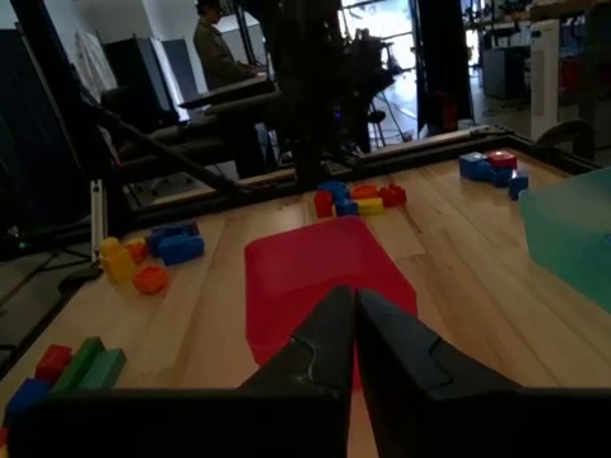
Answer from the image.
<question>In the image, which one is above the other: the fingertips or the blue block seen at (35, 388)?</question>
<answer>The fingertips</answer>
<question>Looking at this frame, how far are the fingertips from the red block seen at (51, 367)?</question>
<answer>Roughly 383 mm</answer>
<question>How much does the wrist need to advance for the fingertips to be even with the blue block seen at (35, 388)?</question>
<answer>Roughly 183 mm</answer>
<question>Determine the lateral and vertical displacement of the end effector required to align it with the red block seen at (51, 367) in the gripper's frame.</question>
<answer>Left 255 mm and down 191 mm</answer>
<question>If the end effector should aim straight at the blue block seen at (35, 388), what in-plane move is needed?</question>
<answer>Left 252 mm and down 191 mm</answer>
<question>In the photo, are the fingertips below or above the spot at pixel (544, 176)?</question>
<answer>Below</answer>
